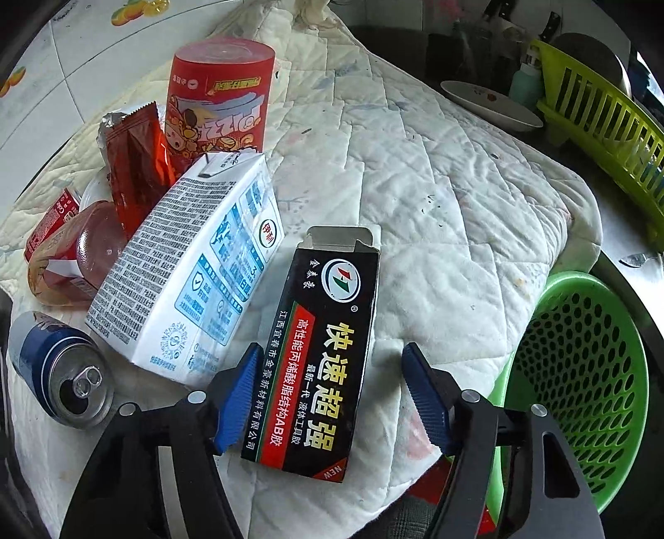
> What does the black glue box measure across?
About 4.2 centimetres
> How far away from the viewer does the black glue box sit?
About 10.3 centimetres
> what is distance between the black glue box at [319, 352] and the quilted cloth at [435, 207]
About 13.2 centimetres
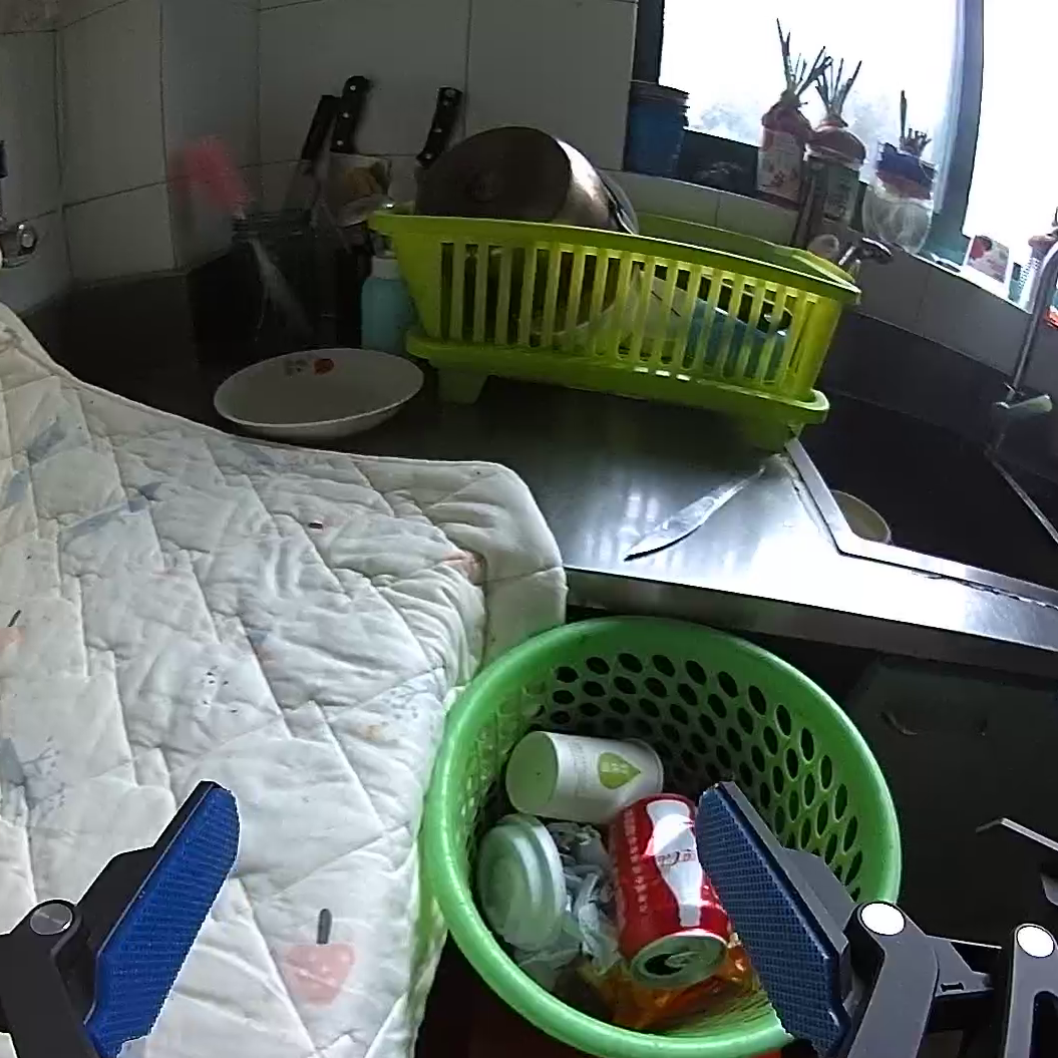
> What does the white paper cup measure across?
About 5.4 centimetres
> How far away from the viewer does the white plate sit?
About 54.2 centimetres
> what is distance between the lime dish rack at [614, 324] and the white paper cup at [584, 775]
About 36.2 centimetres
